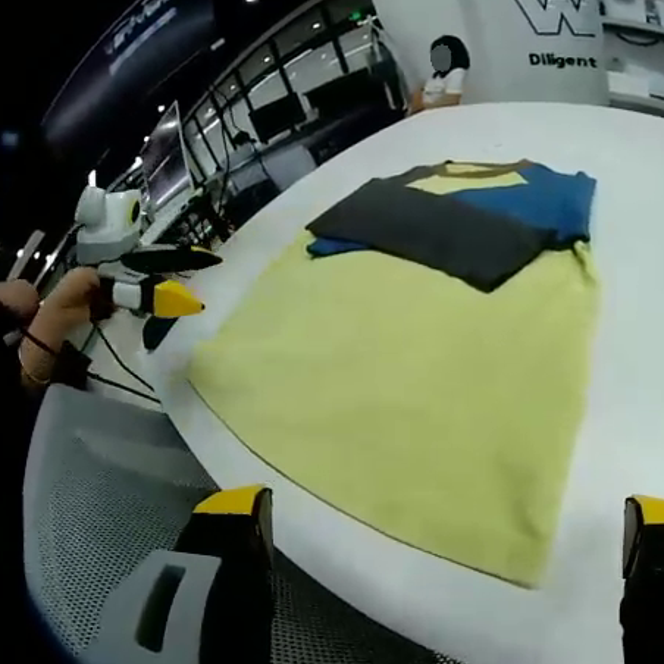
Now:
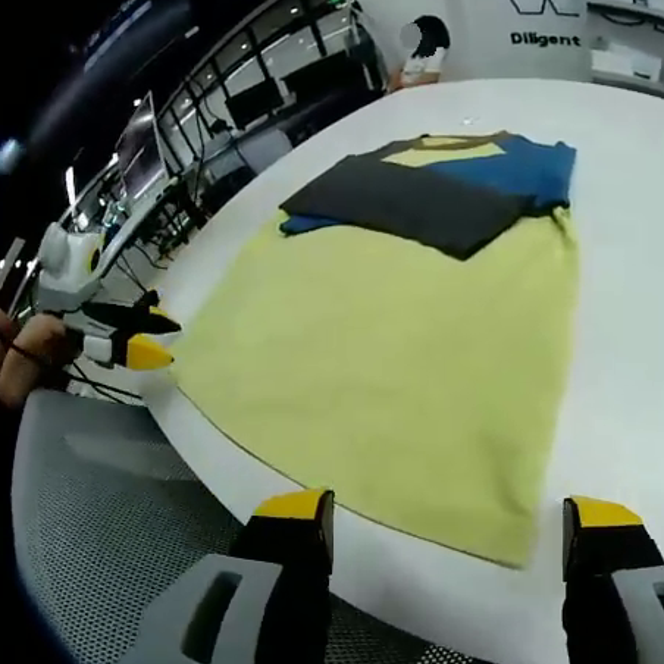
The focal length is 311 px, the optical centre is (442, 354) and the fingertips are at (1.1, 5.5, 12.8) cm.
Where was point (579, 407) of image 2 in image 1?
[596, 436]
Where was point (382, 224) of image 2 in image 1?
[408, 251]
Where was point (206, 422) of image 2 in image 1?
[229, 433]
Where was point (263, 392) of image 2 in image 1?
[288, 409]
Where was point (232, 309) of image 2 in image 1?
[257, 325]
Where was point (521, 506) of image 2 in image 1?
[537, 529]
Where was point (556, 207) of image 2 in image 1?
[576, 241]
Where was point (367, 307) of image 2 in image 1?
[393, 334]
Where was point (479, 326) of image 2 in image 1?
[501, 357]
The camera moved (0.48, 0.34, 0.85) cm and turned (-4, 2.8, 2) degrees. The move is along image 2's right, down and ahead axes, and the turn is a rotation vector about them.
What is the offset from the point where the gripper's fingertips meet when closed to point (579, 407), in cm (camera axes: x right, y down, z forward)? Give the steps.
Same point in image 1: (596, 436)
Lens distortion: too large to triangulate
Estimated depth ≈ 14.0 cm
Right of the camera ≈ 6.7 cm
Down from the camera ≈ 2.6 cm
Offset = (right, down, depth) − fingertips = (6.7, 2.6, 14.0) − (1.1, 5.5, 12.8) = (5.6, -2.9, 1.2) cm
Would closing now pinch that exact spot? no
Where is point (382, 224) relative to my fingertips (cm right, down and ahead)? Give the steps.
Same point in image 1: (408, 251)
Lens distortion: small
Without the rotation = (408, 251) rotated by (4, -2.8, -2) degrees = (387, 227)
Shift in x = 387 − 382 = 5 px, too small to triangulate
Estimated depth ≈ 25.2 cm
Right of the camera ≈ -5.3 cm
Down from the camera ≈ -11.5 cm
Offset = (right, down, depth) − fingertips = (-5.3, -11.5, 25.2) − (1.1, 5.5, 12.8) = (-6.4, -17.0, 12.4) cm
Would closing now pinch that exact spot? no
